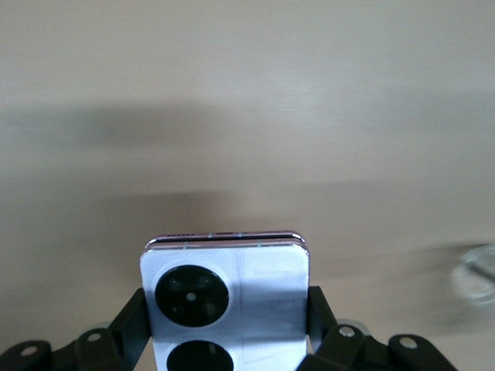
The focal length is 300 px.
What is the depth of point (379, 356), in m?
0.10
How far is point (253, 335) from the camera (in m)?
0.14
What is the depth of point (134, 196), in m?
0.24
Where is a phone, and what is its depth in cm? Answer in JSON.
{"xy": [226, 294], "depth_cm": 13.3}
